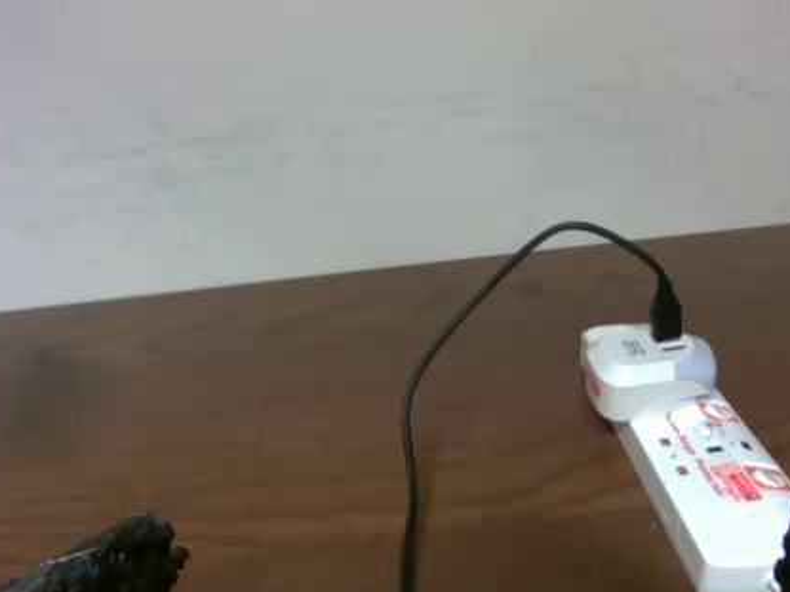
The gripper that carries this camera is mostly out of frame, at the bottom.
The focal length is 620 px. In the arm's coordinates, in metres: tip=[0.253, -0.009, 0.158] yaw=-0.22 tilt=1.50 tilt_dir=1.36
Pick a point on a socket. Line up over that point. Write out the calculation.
Socket: pixel (718, 484)
Where the gripper would land: below the picture
Offset right in the picture ≈ 0.108 m
Offset up in the picture ≈ 0.157 m
Picture right, in the arm's axes = (cos(yaw), sin(yaw)) = (cos(-0.22), sin(-0.22)) = (0.976, -0.218)
Picture up, in the arm's axes = (-sin(yaw), cos(yaw)) = (0.218, 0.976)
Move = offset right × picture right + offset up × picture up = 0.108 × (0.976, -0.218) + 0.157 × (0.218, 0.976) = (0.140, 0.130) m
Goal = tip + move = (0.253, -0.009) + (0.140, 0.130) = (0.393, 0.121) m
Distance to move = √(0.140² + 0.130²) = 0.191 m
Already lined up (within 0.02 m)? 0.191 ≥ 0.02, so no
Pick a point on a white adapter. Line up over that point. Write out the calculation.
White adapter: pixel (642, 368)
Where the gripper would land: below the picture
Offset right in the picture ≈ 0.087 m
Offset up in the picture ≈ 0.220 m
Picture right, in the arm's axes = (cos(yaw), sin(yaw)) = (cos(-0.22), sin(-0.22)) = (0.976, -0.218)
Picture up, in the arm's axes = (-sin(yaw), cos(yaw)) = (0.218, 0.976)
Move = offset right × picture right + offset up × picture up = 0.087 × (0.976, -0.218) + 0.220 × (0.218, 0.976) = (0.133, 0.196) m
Goal = tip + move = (0.253, -0.009) + (0.133, 0.196) = (0.386, 0.187) m
Distance to move = √(0.133² + 0.196²) = 0.237 m
Already lined up (within 0.02 m)? 0.237 ≥ 0.02, so no
